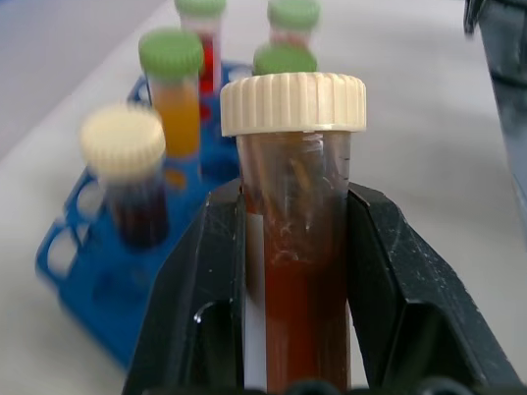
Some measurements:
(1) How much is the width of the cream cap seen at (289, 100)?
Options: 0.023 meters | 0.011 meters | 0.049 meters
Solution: 0.011 meters
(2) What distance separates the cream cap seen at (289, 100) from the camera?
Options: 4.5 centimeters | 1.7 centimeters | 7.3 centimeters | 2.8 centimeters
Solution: 7.3 centimeters
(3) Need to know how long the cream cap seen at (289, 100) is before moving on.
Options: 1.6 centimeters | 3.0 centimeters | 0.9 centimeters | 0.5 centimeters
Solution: 3.0 centimeters
